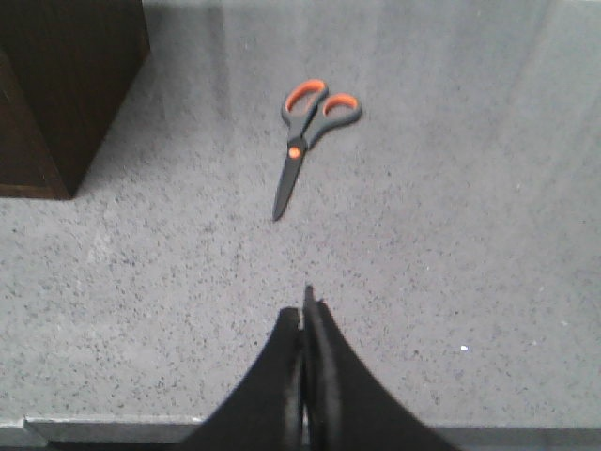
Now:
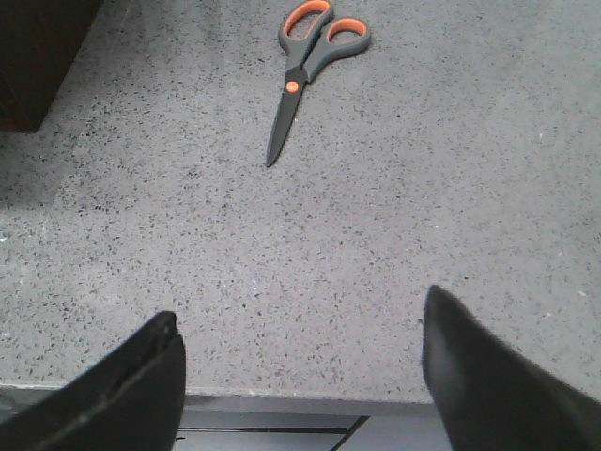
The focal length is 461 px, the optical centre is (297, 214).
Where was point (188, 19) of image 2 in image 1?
[203, 101]
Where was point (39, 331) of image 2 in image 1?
[75, 370]
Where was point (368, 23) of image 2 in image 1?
[359, 98]
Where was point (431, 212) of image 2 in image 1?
[422, 255]
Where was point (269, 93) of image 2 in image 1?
[274, 159]
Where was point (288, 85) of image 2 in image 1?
[291, 151]
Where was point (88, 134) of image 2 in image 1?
[117, 200]
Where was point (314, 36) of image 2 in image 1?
[311, 110]
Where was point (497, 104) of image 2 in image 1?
[476, 161]
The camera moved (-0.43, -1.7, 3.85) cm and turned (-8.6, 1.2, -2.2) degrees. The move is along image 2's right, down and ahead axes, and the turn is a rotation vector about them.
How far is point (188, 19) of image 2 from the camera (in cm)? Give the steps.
Same point in image 1: (203, 101)
Lens distortion: small
Corrected for the turn = (203, 101) rotated by (8.6, -1.2, 2.2) degrees = (194, 20)
Disparity in x = 194 - 188 = 6 px, too small to triangulate
Depth by eye ≈ 41.6 cm
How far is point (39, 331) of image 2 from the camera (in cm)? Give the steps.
Same point in image 1: (75, 370)
Lens distortion: small
Corrected for the turn = (75, 370) rotated by (8.6, -1.2, 2.2) degrees = (67, 289)
Disparity in y = 289 - 331 = -42 px
Pixels from centre = 289 - 214 = 75 px
Depth = (focal length * move down - pixels from centre * move ahead) / disparity = (461 * (-1.7) - 75 * 3.85) / (-42) = (-783.7 - 288.75) / (-42) = -1072.45 / (-42) = 25.5 cm
